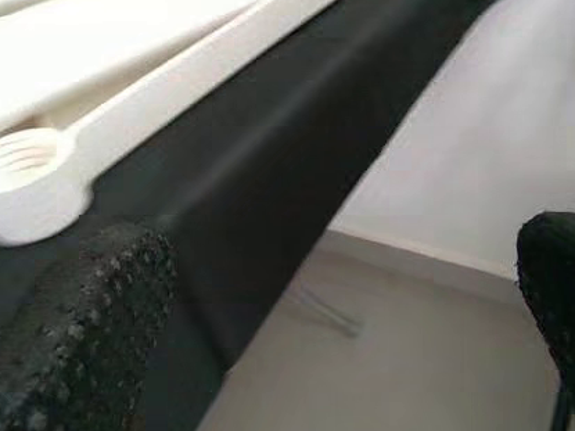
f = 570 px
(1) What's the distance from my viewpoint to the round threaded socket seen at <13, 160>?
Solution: 10.8 inches.
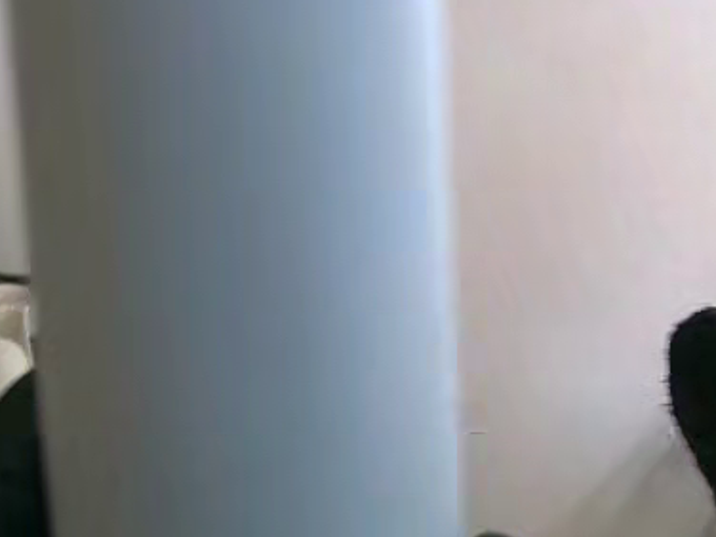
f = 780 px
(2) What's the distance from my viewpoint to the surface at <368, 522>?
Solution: 2.0 inches.
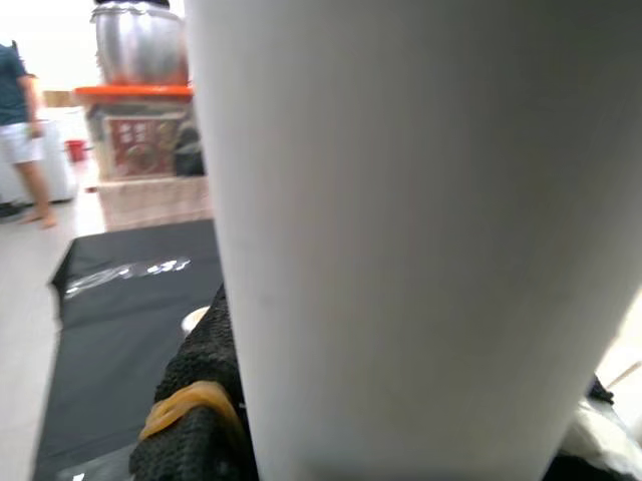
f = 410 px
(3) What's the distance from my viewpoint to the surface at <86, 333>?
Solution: 17.5 inches.
